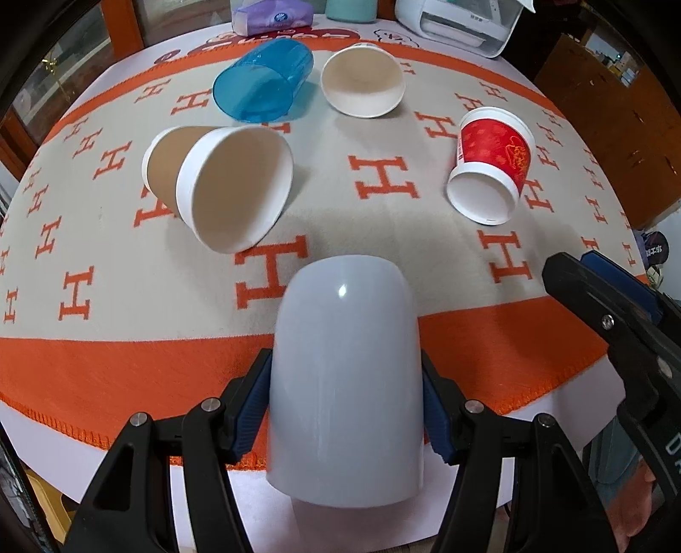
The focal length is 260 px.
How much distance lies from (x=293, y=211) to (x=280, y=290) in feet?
0.177

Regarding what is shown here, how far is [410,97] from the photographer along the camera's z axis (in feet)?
0.742

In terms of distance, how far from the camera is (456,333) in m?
0.149

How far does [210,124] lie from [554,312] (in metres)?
0.345

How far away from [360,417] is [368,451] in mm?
12

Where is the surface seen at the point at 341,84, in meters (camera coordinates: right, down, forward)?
(0.002, -0.177, 0.177)

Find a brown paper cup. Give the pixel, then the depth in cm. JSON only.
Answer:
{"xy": [217, 183], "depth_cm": 10.5}

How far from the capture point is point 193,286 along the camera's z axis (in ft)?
0.464

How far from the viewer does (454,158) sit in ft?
0.653

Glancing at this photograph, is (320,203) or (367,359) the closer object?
(367,359)

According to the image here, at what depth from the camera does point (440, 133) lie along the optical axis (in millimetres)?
209

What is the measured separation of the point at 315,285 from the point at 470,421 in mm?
70

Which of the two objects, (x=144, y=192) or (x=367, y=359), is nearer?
(x=367, y=359)

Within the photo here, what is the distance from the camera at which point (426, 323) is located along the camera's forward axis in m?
0.149

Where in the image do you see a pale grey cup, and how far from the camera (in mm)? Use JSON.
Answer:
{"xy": [346, 379], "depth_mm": 78}

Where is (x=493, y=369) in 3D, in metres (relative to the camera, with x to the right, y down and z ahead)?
(0.101, 0.052, 0.144)

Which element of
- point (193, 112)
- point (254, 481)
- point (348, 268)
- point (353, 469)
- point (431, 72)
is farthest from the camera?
point (431, 72)

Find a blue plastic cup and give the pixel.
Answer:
(264, 81)

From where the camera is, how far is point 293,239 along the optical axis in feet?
0.515

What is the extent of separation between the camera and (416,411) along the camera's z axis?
0.083m
